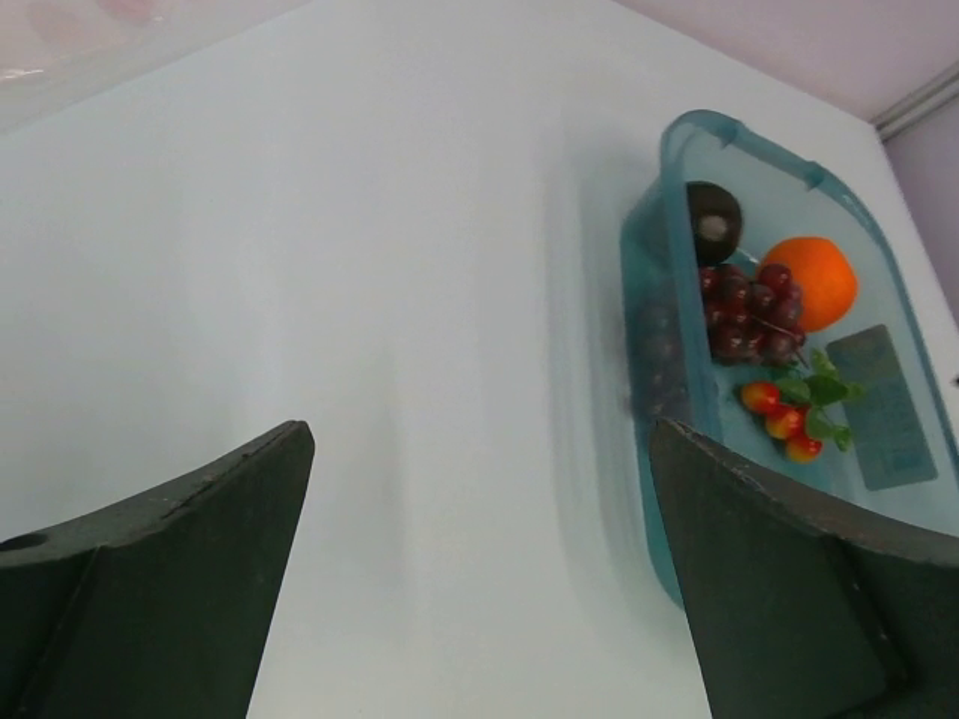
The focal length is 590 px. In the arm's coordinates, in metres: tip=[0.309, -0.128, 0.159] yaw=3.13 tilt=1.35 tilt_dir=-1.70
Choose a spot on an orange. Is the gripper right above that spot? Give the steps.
Orange: at (817, 262)
Going straight down, the gripper lands at: (328, 520)
Offset right in the picture ≈ 0.336 m
Offset up in the picture ≈ 0.206 m
Picture right, in the arm's axes = (cos(yaw), sin(yaw)) = (cos(3.13), sin(3.13)) = (-1.000, 0.012)
Picture up, in the arm's axes = (-sin(yaw), cos(yaw)) = (-0.012, -1.000)
Move = offset right × picture right + offset up × picture up = 0.336 × (-1.000, 0.012) + 0.206 × (-0.012, -1.000) = (-0.338, -0.202) m
New position = tip + move = (0.309, -0.128) + (-0.338, -0.202) = (-0.029, -0.330) m
Length of the move = √((-0.338)² + (-0.202)²) = 0.394 m
Lined up (within 0.02 m)? 0.394 ≥ 0.02, so no
